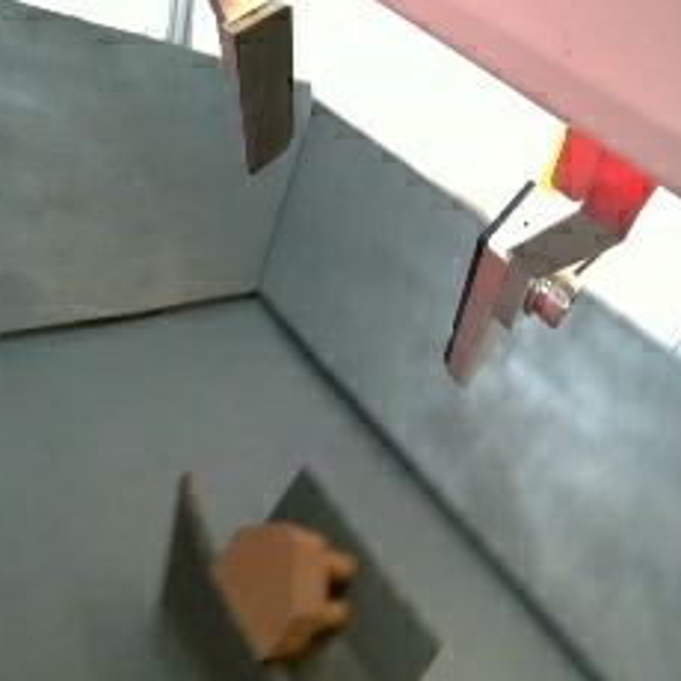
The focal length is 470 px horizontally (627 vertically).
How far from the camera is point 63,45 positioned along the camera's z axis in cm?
39.1

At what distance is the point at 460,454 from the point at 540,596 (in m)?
0.099

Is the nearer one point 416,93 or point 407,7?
point 407,7

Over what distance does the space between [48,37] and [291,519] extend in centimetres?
36.6

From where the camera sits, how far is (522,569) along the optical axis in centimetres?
36.2

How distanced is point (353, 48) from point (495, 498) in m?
0.500

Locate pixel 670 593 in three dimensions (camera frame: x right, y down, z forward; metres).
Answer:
(0.235, 0.135, 0.337)

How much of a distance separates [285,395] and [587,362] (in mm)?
267

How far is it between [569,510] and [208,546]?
28.5 centimetres

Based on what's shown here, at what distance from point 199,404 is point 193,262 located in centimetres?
13.4

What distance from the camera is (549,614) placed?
1.145 feet

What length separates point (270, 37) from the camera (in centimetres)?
11.3

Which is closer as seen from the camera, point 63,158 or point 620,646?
point 620,646

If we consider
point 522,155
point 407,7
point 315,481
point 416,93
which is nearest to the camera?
point 407,7

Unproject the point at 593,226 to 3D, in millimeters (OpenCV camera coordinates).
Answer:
(48, -16, 88)

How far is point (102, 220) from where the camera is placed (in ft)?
1.315

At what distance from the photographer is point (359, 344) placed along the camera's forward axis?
0.464 metres

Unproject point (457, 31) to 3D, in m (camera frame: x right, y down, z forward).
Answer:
(0.019, -0.038, 0.076)

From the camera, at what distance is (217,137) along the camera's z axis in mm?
496

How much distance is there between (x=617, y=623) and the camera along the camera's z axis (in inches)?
13.29

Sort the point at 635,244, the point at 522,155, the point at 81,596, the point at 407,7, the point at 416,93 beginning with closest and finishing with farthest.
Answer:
1. the point at 407,7
2. the point at 81,596
3. the point at 635,244
4. the point at 522,155
5. the point at 416,93

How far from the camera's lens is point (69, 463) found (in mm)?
298
